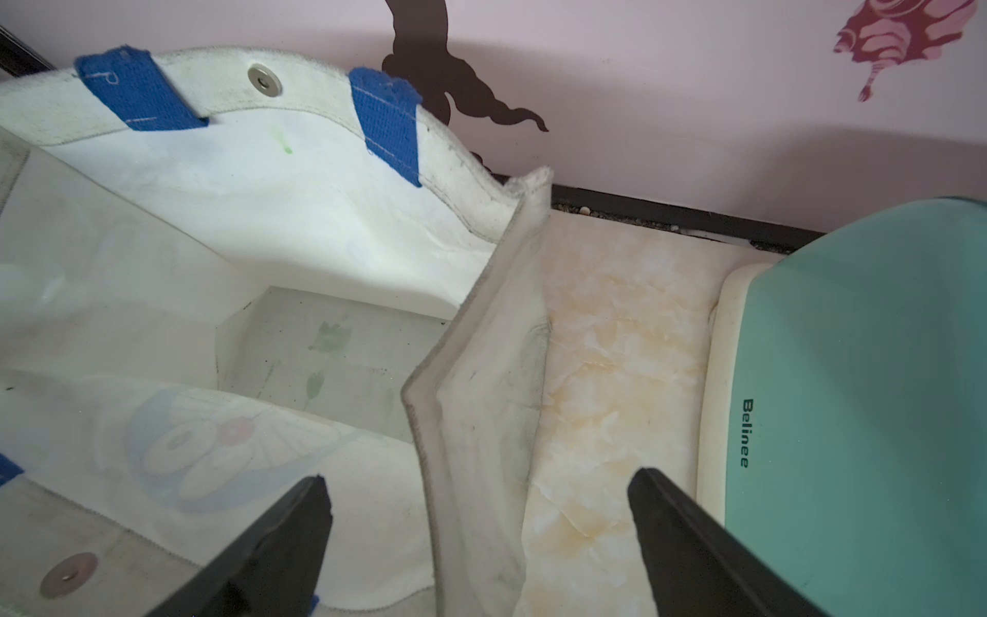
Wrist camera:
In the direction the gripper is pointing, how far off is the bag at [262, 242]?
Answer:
0.210 meters
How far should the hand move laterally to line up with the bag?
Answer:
Left by 0.183 meters
